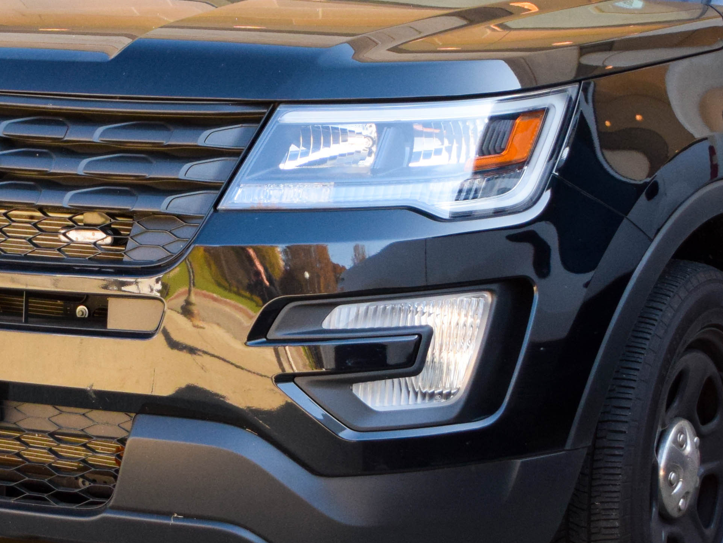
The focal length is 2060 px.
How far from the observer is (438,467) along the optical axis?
3.25 meters

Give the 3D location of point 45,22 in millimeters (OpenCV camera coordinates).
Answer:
(-549, -431, 3569)

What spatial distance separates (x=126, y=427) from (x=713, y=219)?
115cm

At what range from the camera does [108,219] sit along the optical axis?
10.8 ft

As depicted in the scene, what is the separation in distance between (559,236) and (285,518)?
0.62 meters

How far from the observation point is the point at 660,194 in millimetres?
3505

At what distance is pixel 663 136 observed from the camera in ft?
11.7

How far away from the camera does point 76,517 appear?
10.9ft

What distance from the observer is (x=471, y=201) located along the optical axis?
325 cm

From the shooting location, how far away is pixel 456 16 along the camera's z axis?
357 cm

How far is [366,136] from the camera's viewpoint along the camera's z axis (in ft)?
10.7

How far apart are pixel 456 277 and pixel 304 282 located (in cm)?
24

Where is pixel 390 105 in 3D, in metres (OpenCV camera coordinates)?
(0.05, -0.26, 3.25)

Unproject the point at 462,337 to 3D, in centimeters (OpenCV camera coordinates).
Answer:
(16, 10, 323)

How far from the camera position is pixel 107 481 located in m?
3.33

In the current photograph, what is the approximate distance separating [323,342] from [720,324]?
91 cm

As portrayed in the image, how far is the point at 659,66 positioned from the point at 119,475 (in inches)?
46.6

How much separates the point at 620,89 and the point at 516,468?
0.68 m
